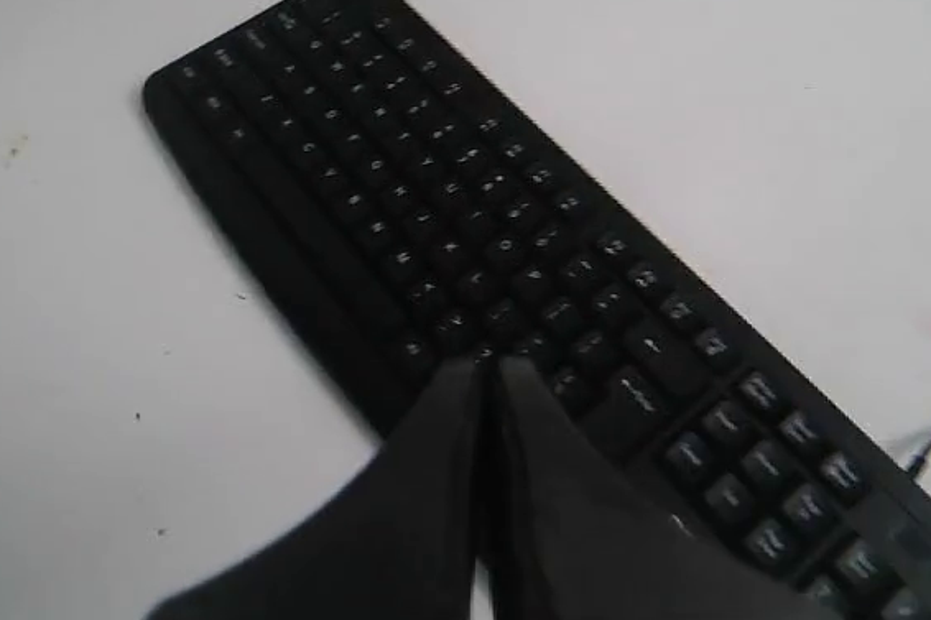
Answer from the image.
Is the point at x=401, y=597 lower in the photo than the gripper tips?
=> Yes.
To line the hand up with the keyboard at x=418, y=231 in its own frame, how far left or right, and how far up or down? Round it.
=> Left: 0.02 meters, then down: 0.05 meters.
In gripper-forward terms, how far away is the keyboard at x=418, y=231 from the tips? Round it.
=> 0.23 meters.
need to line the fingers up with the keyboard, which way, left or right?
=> Left.
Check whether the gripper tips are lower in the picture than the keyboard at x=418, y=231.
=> Yes.
